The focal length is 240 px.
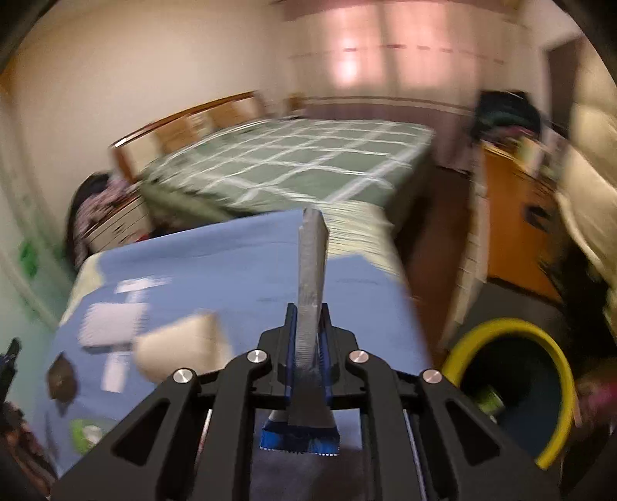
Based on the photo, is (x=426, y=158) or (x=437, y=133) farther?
(x=437, y=133)

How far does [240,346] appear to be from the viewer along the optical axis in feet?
0.75

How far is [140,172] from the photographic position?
1761mm

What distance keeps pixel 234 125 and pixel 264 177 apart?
5.592ft

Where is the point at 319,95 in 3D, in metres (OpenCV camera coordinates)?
(0.191, -2.154, 2.713)

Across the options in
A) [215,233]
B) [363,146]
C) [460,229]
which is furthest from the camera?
[460,229]

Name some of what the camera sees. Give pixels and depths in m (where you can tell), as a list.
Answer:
- yellow-rimmed bin [513,389]
- green checked bed [293,162]: 1.185 m
- flat grey wrapper [311,270]: 0.098 m

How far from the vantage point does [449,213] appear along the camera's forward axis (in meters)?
1.77

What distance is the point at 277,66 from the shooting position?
258.5 cm

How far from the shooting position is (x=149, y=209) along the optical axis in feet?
5.54

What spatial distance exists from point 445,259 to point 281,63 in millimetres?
3303

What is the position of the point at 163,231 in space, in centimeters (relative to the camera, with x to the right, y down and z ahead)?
(-113.6, -17.9, 164.8)

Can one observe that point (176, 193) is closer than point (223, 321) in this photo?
No

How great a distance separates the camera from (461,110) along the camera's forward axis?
1765 millimetres

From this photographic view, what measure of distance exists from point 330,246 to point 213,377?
0.853 ft

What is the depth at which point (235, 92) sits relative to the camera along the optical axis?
91.67 inches

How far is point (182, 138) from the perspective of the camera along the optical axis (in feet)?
6.15

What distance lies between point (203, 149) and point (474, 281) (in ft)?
6.90
